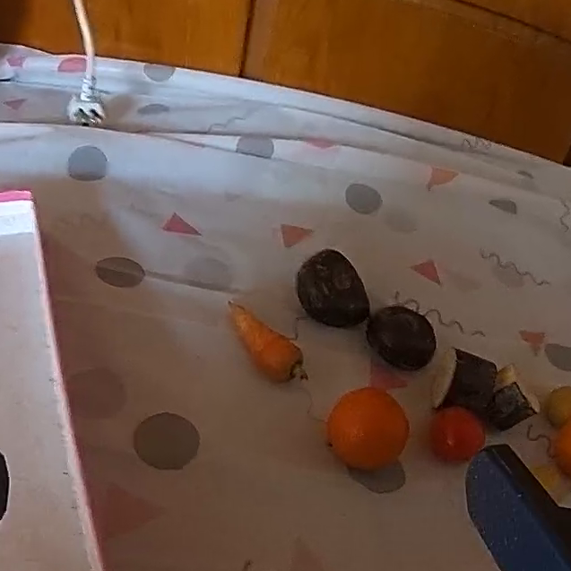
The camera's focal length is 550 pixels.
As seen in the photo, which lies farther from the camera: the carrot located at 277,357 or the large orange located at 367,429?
The carrot, I'd say.
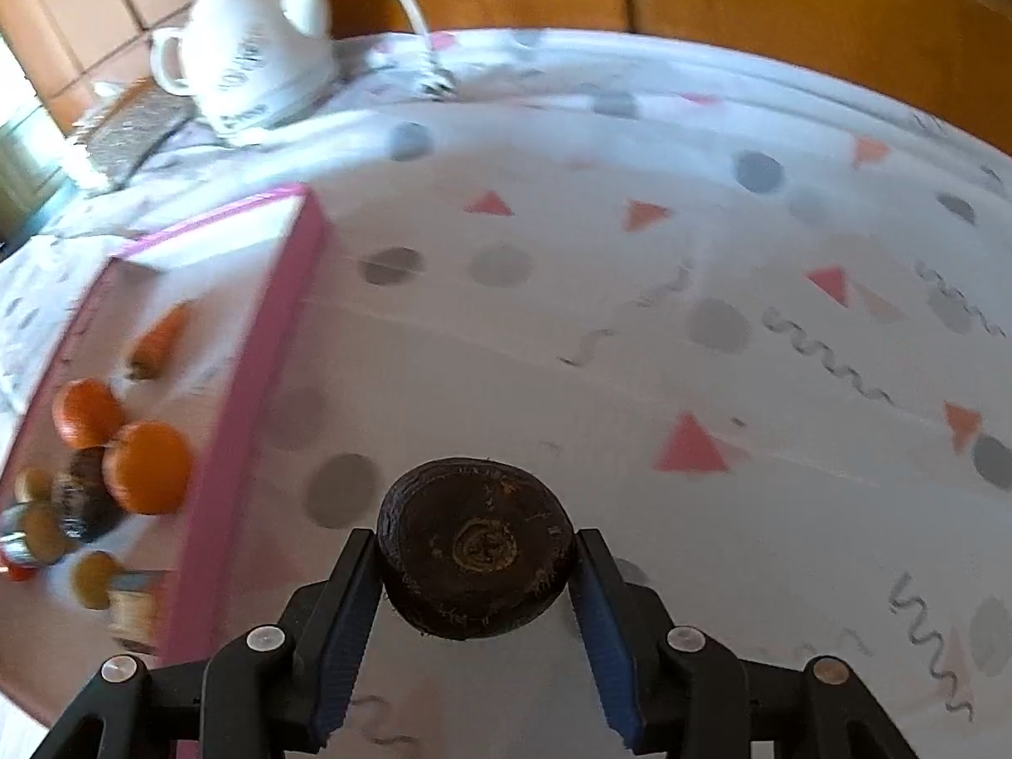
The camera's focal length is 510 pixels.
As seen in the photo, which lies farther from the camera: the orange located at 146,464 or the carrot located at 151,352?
The carrot, I'd say.
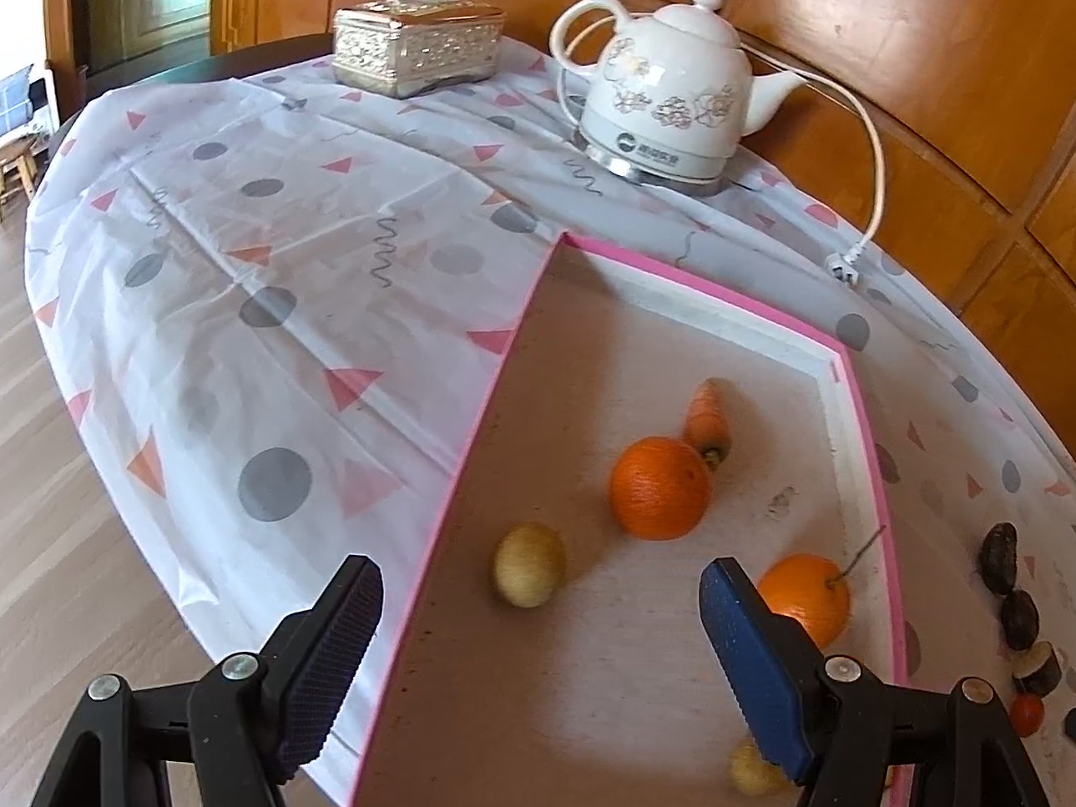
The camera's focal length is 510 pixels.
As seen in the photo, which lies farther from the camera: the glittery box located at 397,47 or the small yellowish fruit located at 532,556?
The glittery box, I'd say.
